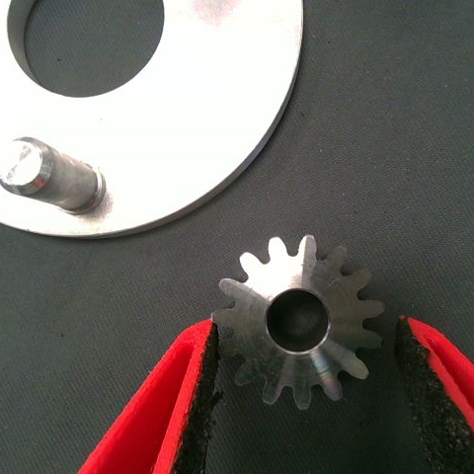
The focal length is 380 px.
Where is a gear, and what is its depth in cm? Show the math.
Pixel: (257, 328)
Edge pixels: (286, 386), (312, 236)
Span in pixels = √((312 - 286)² + (386 - 236)²) = 152 px
Real span ≈ 3.7 cm
Depth = focal length · real span / span in pixels = 380 · 3.7 / 152 = 9.2 cm
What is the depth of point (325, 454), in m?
0.109
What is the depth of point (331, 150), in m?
0.118
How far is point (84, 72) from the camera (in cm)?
12.3
